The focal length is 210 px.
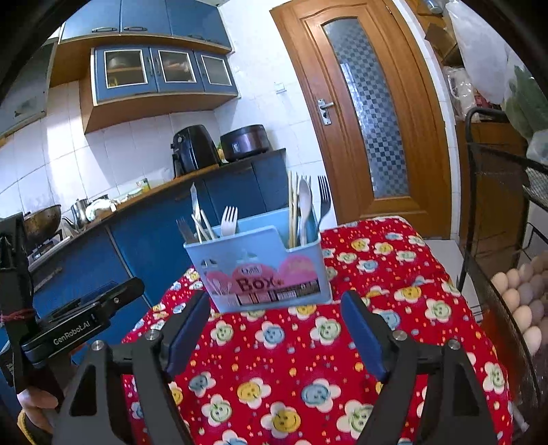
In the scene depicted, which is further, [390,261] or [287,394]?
[390,261]

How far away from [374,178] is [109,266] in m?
1.451

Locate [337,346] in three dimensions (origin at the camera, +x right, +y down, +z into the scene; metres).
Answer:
(0.072, 0.126, 0.212)

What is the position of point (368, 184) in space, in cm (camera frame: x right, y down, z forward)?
(61.3, -35.2, 125.1)

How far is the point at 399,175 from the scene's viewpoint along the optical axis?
112.8 centimetres

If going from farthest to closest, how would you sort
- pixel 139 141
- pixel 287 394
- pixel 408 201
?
pixel 408 201
pixel 139 141
pixel 287 394

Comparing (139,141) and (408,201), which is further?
(408,201)

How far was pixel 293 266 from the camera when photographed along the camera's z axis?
0.887 feet

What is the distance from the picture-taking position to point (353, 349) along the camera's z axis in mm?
200

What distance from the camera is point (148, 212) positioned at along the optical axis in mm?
641

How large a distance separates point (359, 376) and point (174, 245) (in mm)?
744

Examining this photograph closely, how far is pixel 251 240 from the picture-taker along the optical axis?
0.850 feet

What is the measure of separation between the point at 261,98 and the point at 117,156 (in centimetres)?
106.2

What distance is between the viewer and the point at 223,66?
1170 millimetres

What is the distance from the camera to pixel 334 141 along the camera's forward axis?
1220 mm

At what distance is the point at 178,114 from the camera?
1.225 m

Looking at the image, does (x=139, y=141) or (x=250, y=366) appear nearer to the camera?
(x=250, y=366)

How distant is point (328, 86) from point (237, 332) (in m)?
1.392

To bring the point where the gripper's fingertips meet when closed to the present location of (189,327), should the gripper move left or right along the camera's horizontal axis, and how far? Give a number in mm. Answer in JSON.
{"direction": "left", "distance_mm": 39}

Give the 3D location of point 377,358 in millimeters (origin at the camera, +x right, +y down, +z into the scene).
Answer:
(39, 46, 63)

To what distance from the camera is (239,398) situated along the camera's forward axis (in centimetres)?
18.0

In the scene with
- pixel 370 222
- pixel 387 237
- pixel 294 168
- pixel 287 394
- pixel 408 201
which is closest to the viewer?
pixel 287 394

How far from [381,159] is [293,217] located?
1.156 meters

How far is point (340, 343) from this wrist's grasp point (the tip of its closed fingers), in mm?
142

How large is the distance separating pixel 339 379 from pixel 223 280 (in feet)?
0.659

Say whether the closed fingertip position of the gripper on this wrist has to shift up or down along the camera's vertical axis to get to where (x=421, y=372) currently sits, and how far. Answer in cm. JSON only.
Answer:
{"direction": "down", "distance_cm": 1.8}

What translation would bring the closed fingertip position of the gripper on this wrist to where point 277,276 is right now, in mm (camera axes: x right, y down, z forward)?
(3, 15, 147)
